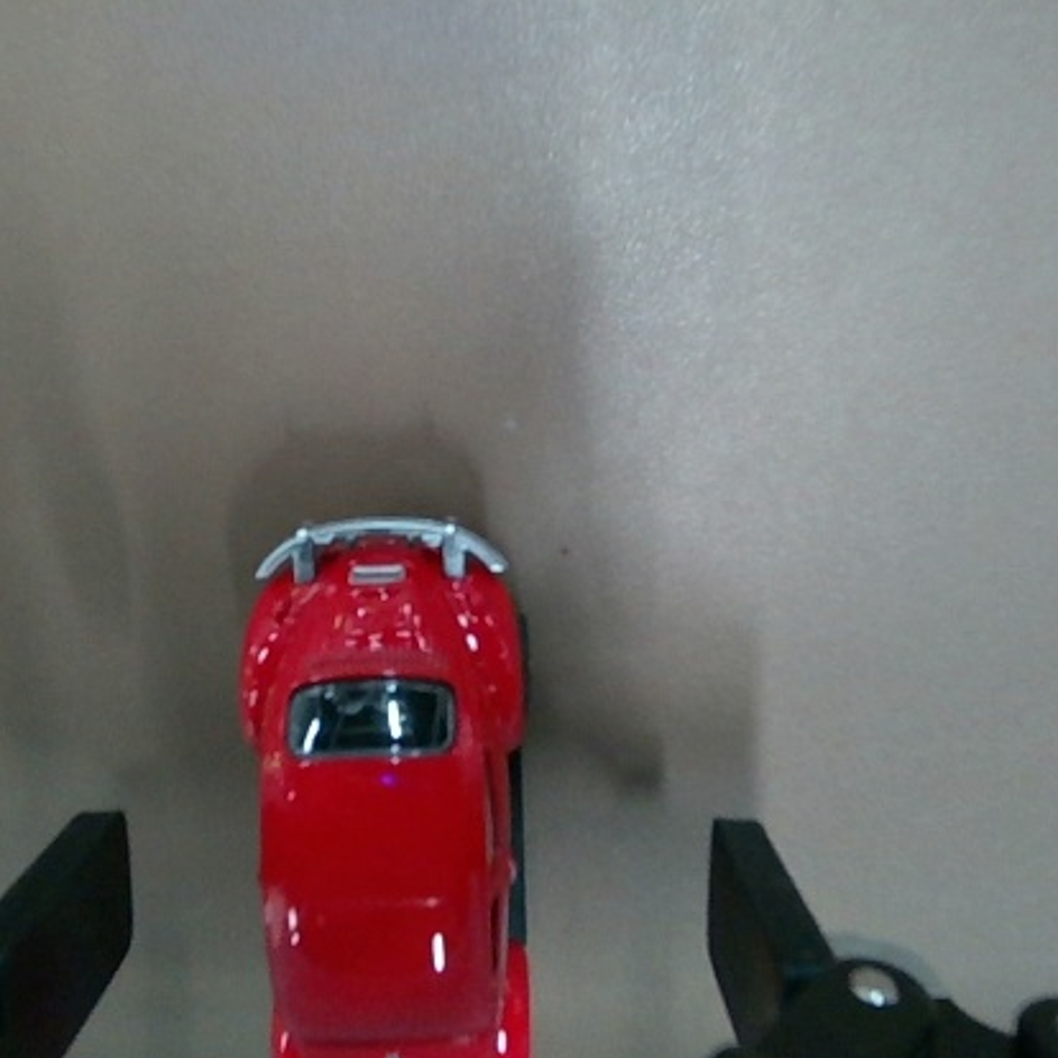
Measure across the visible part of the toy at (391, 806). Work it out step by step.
Actual span ≈ 3.9 cm
Edges: (260, 808), (516, 805)
Span in pixels = √((516 - 260)² + (808 - 805)²) = 256 px
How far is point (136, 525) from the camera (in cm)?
17.1
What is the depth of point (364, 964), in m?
0.133
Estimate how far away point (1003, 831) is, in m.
0.184
